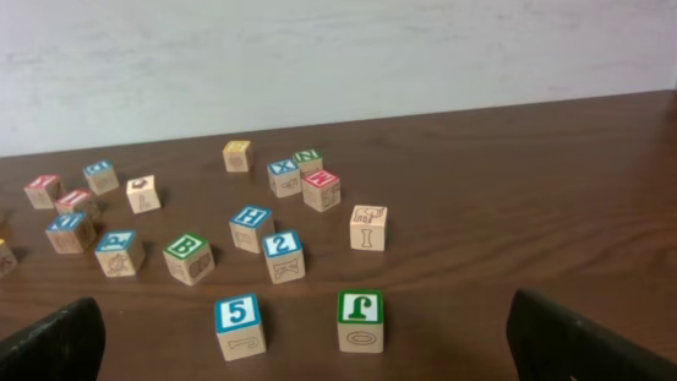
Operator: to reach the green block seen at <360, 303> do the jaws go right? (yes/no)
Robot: yes
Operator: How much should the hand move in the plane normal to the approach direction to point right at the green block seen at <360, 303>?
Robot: Right 0.042 m and down 0.115 m.
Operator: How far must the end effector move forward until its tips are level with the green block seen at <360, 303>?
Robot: Approximately 0.144 m.
